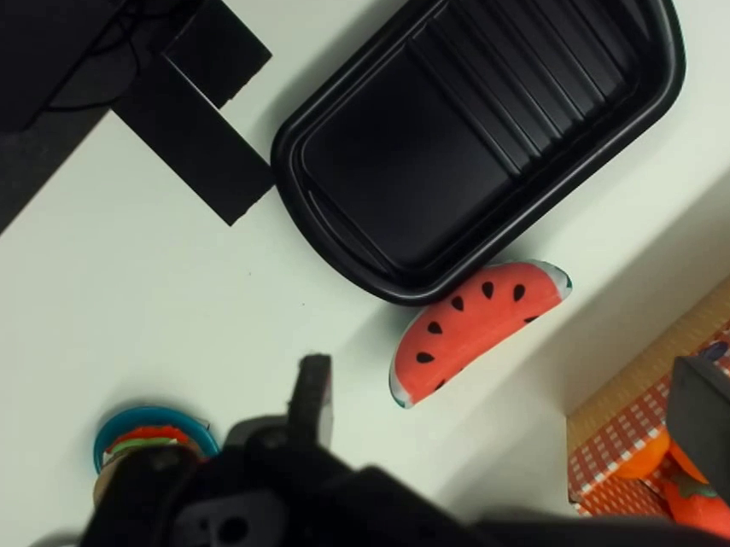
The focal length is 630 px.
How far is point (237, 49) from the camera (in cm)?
39.6
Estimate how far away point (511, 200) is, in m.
0.419
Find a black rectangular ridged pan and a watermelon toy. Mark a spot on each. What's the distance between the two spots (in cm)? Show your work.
Black rectangular ridged pan: pixel (508, 82), depth ≈ 40.0 cm
Watermelon toy: pixel (512, 291), depth ≈ 39.7 cm
Gap across the image ≈ 13.4 cm
Depth gap = 40.0 - 39.7 = 0.3 cm
Straight-line distance = √(gap across the image² + depth gap²) = √(13.4² + 0.3²) = 13.4 cm
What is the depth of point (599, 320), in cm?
45.7
